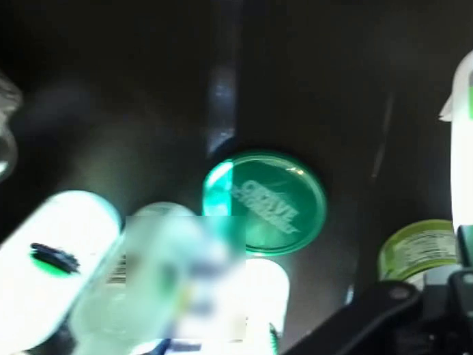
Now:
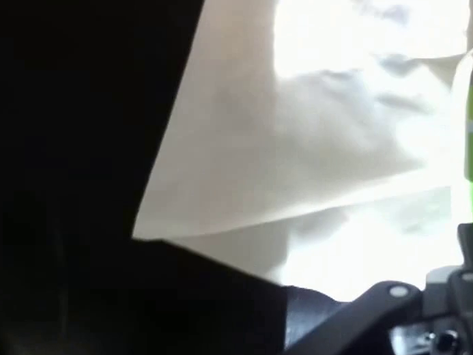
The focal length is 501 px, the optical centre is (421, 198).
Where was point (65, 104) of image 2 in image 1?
[414, 29]
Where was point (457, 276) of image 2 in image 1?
on the gripper
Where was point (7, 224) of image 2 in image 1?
[356, 105]
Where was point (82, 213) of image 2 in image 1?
[404, 100]
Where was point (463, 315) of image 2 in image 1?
on the gripper
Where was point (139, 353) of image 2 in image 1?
[413, 192]
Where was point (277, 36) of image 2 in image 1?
out of view
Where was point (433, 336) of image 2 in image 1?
moved
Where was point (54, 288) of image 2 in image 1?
[373, 147]
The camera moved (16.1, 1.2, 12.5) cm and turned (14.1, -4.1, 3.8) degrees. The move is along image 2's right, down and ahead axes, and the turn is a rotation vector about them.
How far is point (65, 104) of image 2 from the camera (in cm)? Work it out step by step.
In image 1: (414, 29)
Lens distortion: small
Corrected for the turn = (414, 29) rotated by (-14.1, 4.1, -3.8) degrees = (443, 158)
Disparity in x = 443 − 65 = 378 px
Pixels from centre = 443 − 421 = 22 px
Depth = (focal length × move right − pixels from centre × move ahead) / disparity = (501 × 16.1 − 22 × 12.5) / 378 = (8066.1 − 275) / 378 = 7791.1 / 378 = 20.6 cm
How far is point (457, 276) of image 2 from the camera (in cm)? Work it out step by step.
In image 1: it moves with the camera, so can't triangulate
Estimated depth ≈ 12.7 cm
